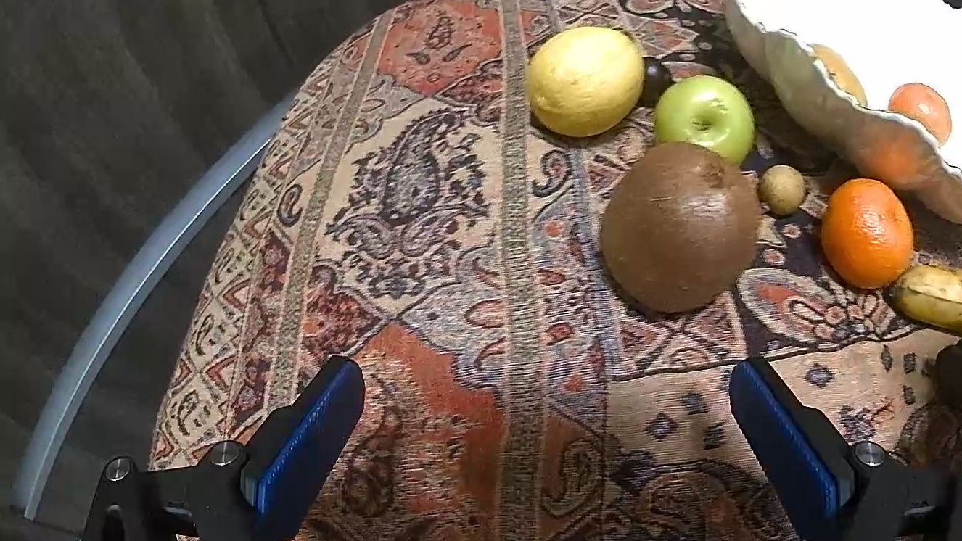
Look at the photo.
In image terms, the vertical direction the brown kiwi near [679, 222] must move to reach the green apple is up.
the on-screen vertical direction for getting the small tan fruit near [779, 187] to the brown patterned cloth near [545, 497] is down
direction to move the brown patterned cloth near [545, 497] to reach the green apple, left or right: right
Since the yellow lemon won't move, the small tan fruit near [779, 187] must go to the left in the image to meet it.
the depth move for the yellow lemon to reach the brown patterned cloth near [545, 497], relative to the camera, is closer
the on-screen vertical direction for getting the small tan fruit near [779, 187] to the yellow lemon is up
